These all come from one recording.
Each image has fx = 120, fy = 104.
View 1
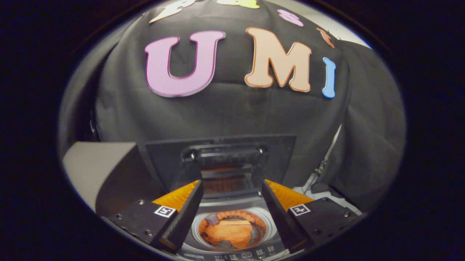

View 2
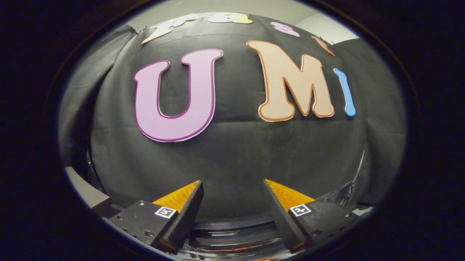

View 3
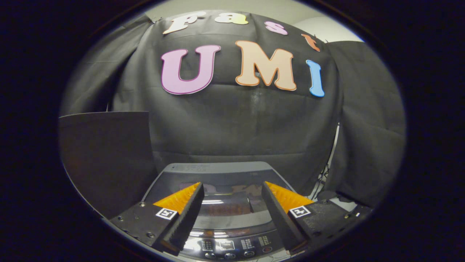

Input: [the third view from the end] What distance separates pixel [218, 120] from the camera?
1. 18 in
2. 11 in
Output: 1. 18 in
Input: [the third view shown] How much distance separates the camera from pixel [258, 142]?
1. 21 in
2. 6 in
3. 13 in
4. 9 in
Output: 1. 21 in
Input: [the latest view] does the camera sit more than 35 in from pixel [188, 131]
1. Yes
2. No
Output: 2. No
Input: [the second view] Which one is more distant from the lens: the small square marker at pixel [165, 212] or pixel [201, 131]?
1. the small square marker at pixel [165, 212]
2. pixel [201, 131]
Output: 2. pixel [201, 131]
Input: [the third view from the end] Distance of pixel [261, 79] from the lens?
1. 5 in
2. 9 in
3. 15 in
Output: 3. 15 in
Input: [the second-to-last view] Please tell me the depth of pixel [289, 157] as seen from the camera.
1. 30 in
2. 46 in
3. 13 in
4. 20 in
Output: 3. 13 in
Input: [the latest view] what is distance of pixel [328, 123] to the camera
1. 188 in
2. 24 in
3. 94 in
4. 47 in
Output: 2. 24 in
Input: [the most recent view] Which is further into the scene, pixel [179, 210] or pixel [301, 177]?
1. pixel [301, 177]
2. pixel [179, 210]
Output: 1. pixel [301, 177]
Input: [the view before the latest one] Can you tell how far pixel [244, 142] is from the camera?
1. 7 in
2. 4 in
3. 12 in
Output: 3. 12 in
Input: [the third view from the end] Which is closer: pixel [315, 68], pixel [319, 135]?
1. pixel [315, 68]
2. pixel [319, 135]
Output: 1. pixel [315, 68]
